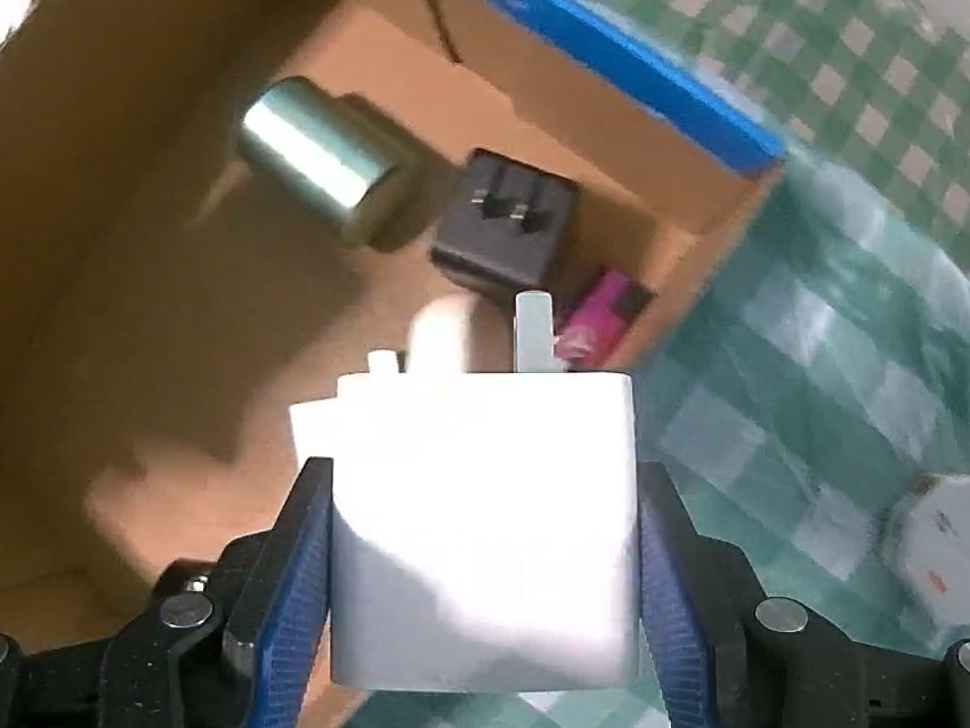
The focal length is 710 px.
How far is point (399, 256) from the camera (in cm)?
28.4
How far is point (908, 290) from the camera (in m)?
0.260
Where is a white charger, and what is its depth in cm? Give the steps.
Pixel: (486, 535)
Opposite edges: (335, 505), (635, 485)
Span in the image = sqrt((635 - 335)**2 + (505 - 485)**2) = 301 px
True span ~ 4.4 cm
Distance = focal length * true span / span in the image = 710 * 4.4 / 301 = 10.4 cm
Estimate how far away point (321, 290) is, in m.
0.286
